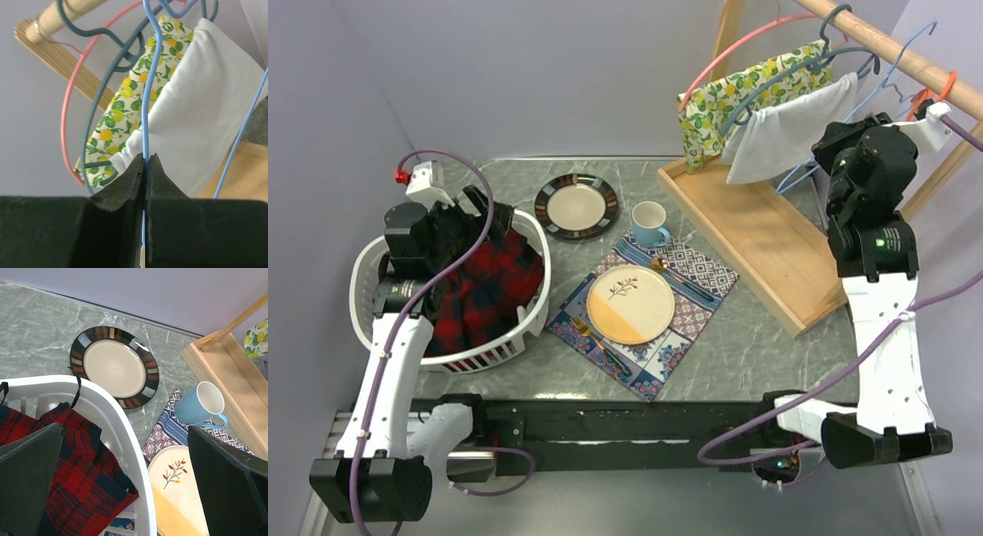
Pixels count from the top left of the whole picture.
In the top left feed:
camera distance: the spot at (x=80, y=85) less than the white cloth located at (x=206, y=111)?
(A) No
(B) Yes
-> (A) No
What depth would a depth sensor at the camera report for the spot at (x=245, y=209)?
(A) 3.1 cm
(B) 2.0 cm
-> (A) 3.1 cm
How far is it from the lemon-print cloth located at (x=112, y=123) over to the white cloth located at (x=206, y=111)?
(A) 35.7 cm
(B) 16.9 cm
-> (B) 16.9 cm
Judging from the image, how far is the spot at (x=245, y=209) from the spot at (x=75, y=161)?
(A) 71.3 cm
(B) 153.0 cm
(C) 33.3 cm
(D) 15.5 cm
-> (A) 71.3 cm
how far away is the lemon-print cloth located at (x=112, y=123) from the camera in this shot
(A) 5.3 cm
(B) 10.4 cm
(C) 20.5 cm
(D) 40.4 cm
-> (D) 40.4 cm
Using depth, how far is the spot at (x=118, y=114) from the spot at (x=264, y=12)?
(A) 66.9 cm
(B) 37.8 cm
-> (B) 37.8 cm
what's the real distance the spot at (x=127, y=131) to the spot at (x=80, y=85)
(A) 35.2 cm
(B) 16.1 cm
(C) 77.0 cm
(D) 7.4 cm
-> (B) 16.1 cm
